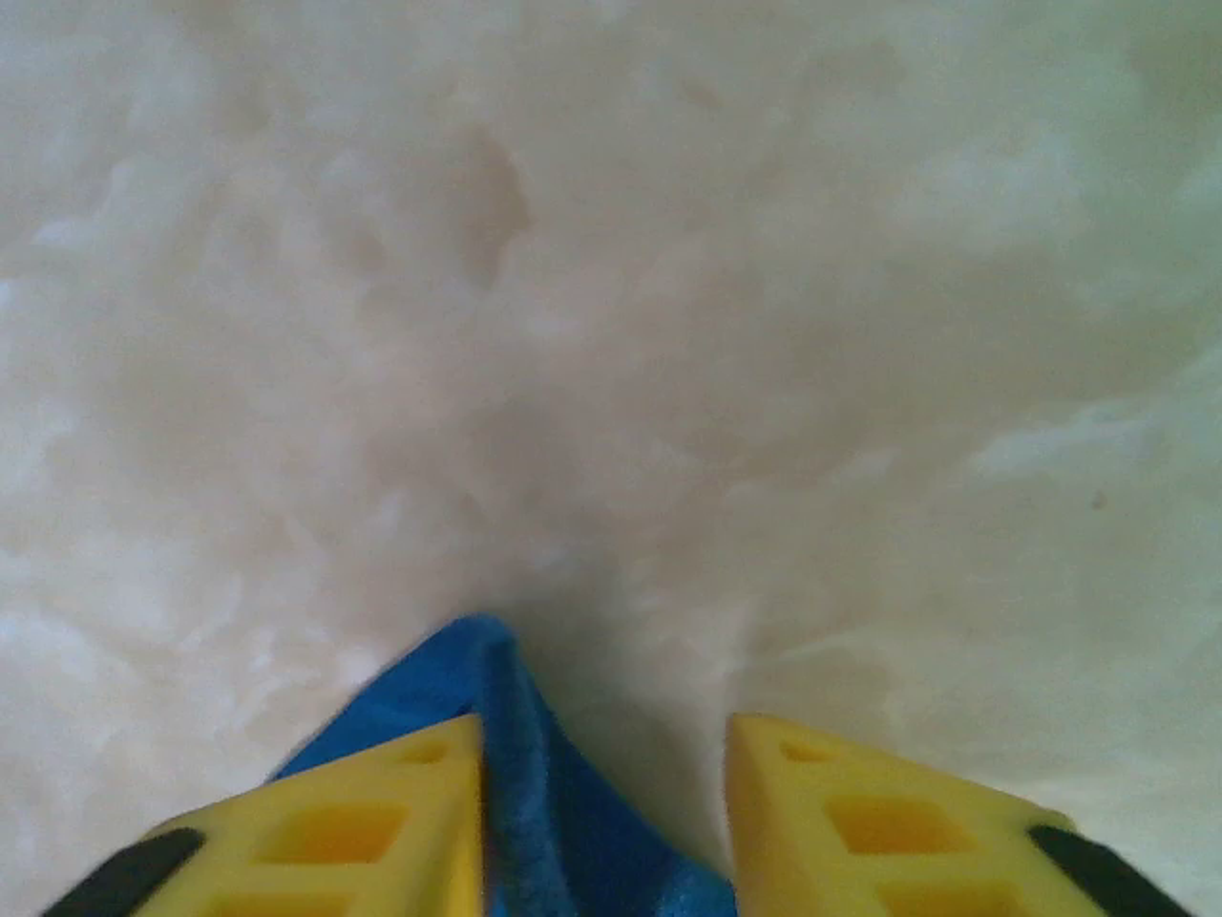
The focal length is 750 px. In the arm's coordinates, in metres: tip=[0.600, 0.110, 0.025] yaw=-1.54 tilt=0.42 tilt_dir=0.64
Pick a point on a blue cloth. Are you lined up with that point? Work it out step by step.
Blue cloth: pixel (575, 851)
Going straight down, the gripper lands at: (630, 722)
Offset right in the image ≈ -0.003 m
Offset up in the image ≈ -0.011 m
Image right, in the arm's axes = (cos(yaw), sin(yaw)) = (cos(-1.54), sin(-1.54)) = (0.031, -1.000)
Image up, in the arm's axes = (-sin(yaw), cos(yaw)) = (1.000, 0.031)
Move = offset right × image right + offset up × image up = -0.003 × (0.031, -1.000) + (-0.011) × (1.000, 0.031) = (-0.011, 0.003) m
Target = tip + move = (0.600, 0.110) + (-0.011, 0.003) = (0.589, 0.113) m
Distance to move = √((-0.011)² + 0.003²) = 0.011 m
Lined up (within 0.02 m)? 0.011 < 0.02, so yes
